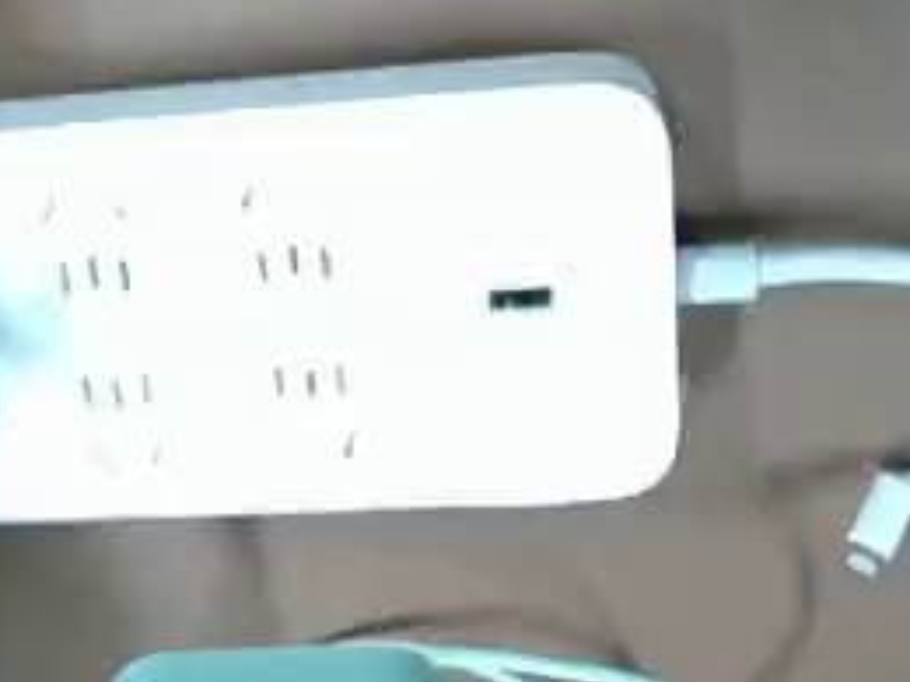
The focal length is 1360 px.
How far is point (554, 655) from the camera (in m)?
0.329
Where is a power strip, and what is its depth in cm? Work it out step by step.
Position in the image: (379, 285)
Edges: (206, 87), (236, 512)
Size in the image = sqrt((236 - 206)^2 + (512 - 87)^2) = 426 px
Physical size: about 8.9 cm
Depth = focal length * physical size / size in the image = 1360 * 8.9 / 426 = 28.4 cm
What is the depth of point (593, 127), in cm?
24.9
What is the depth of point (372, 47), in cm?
27.5
